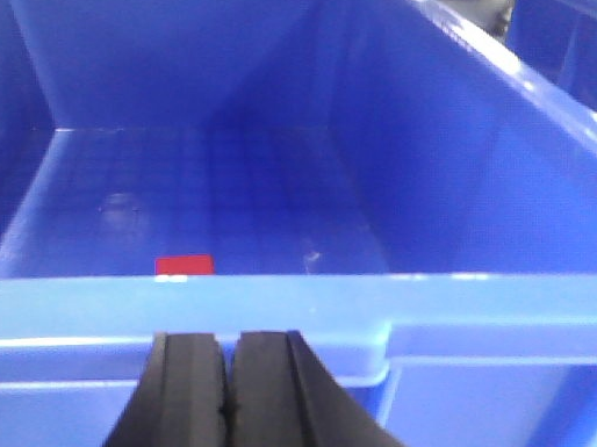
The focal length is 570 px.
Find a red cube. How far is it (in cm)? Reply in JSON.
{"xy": [185, 266], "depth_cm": 35.6}
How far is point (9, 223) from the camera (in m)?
0.452
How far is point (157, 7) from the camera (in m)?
0.539
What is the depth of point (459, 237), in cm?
31.2
